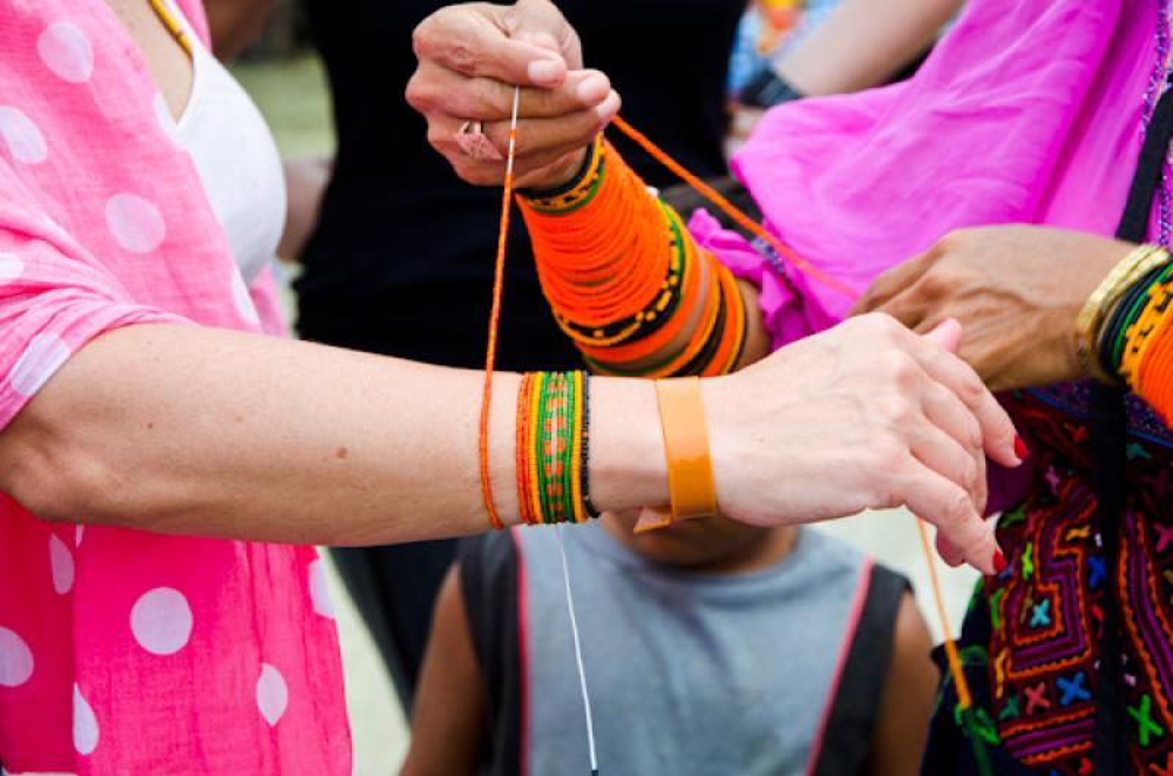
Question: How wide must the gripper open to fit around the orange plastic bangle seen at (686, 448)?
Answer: Roughly 1.8 cm.

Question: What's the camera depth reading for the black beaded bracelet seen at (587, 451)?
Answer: Roughly 85.6 cm.

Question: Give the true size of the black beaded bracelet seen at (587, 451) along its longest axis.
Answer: Roughly 6.1 cm.

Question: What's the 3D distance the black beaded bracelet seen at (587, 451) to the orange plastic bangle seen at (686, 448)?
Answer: Roughly 4.2 cm.

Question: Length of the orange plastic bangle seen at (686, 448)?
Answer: Roughly 5.9 cm.

